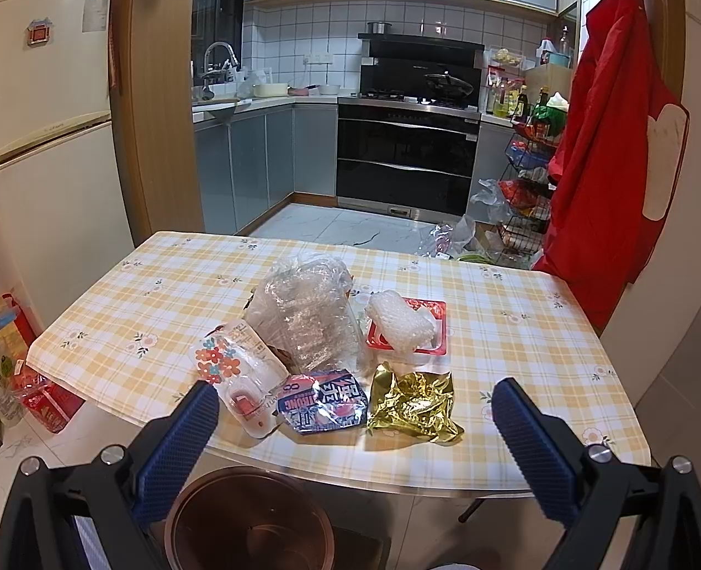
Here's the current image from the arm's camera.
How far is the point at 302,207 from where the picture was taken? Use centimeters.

around 238 cm

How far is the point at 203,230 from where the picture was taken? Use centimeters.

around 139 cm

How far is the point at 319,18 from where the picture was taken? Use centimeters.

around 212 cm

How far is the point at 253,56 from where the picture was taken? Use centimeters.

around 229 cm

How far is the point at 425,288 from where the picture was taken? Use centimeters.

around 73 cm

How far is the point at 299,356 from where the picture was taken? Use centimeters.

around 47 cm

